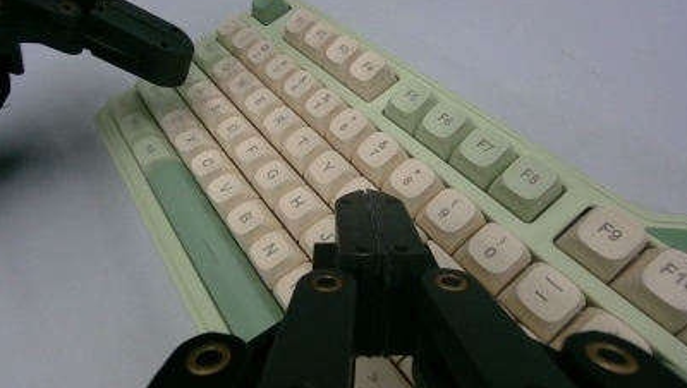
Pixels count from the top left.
How far back from the lens is the keyboard at pixel (332, 112)? approximately 165 mm
Say the depth of the surface at (596, 122). approximately 181 mm
Give the depth of the surface at (464, 43) relative to the camera. approximately 227 mm
Distance of the surface at (589, 215) from the lens? approximately 116 mm
I want to know how far the keyboard at pixel (332, 112) is from the surface at (569, 129). approximately 114 mm
Where along the depth axis is the surface at (378, 36), counting from the camera? approximately 244 mm
